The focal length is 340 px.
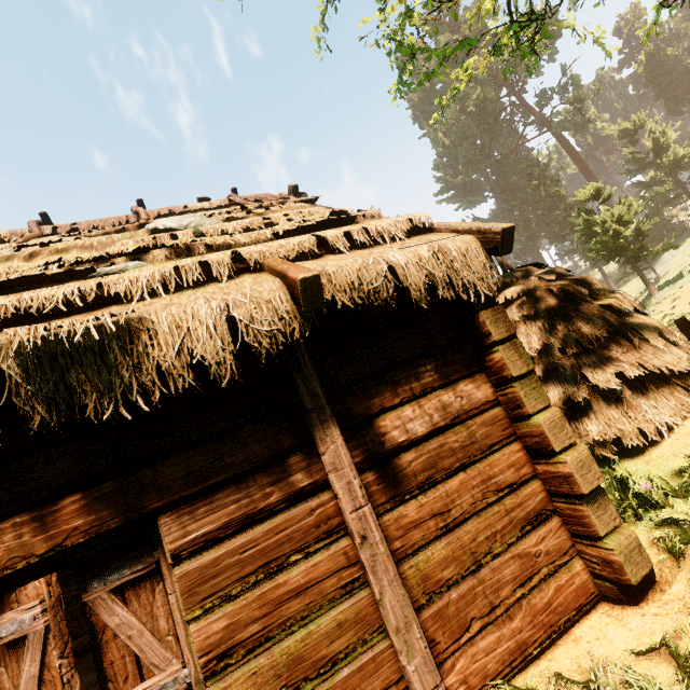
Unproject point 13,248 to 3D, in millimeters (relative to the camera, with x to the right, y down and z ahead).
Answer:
(-5052, -1471, 5258)

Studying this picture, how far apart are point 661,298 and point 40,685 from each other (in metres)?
38.1

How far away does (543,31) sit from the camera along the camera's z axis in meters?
6.84

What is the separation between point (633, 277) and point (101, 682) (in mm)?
66319

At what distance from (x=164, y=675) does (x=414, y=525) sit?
1970mm

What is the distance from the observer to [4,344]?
7.49ft

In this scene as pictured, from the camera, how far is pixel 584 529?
9.86 ft

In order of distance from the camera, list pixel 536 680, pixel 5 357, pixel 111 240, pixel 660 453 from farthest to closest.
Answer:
pixel 111 240
pixel 660 453
pixel 536 680
pixel 5 357

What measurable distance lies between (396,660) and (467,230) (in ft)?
12.5

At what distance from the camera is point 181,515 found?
246cm

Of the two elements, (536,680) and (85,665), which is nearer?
(536,680)

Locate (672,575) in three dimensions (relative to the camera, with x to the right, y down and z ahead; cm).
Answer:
(272, 191, 286)

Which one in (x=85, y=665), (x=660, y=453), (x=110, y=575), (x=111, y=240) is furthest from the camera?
(x=85, y=665)

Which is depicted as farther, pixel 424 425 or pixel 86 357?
pixel 424 425

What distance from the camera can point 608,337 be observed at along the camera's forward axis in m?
4.73

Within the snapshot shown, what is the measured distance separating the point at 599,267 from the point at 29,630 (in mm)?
65471

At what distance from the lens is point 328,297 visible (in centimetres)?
290

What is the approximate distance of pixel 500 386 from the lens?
3.42m

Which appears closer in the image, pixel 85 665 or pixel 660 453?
pixel 660 453

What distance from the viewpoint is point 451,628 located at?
2.67 metres

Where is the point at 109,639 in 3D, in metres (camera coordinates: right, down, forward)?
(-1.55, 1.94, 2.27)

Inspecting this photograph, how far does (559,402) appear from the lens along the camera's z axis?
4.73 m

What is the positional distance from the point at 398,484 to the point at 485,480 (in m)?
0.86
